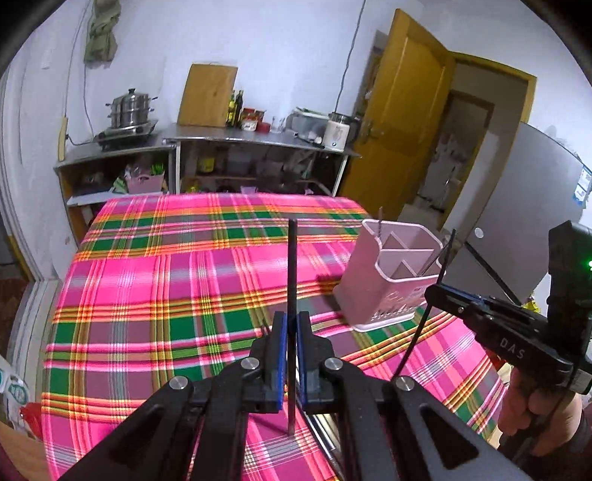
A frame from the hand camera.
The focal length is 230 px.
Of pixel (346,384) and pixel (449,213), the shallower in depth is pixel (346,384).
Measured from the camera, pixel (431,180) is 328.4 centimeters away.
As the crow flies, pixel (120,138) to pixel (431,180) is 400.0 centimeters.
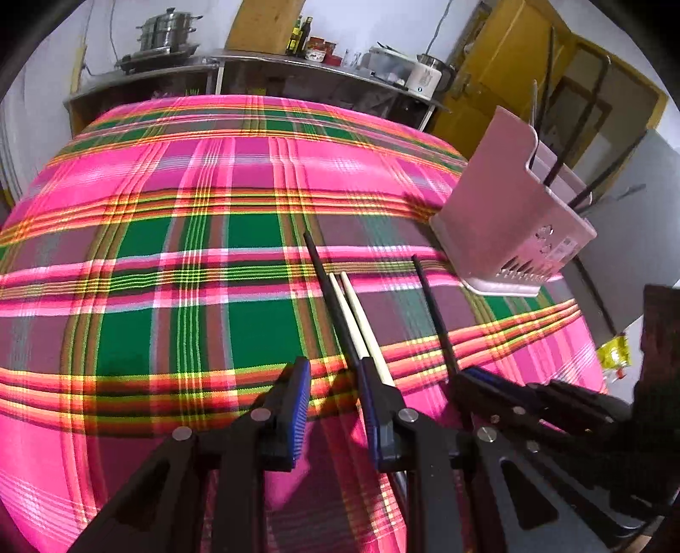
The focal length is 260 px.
Of pixel (557,354) and pixel (226,425), the shallower in depth is pixel (226,425).
Measured from the camera, pixel (508,384) is 12.4 centimeters away.
As the crow flies, pixel (432,240) to pixel (272,464) is 21.9 centimeters.
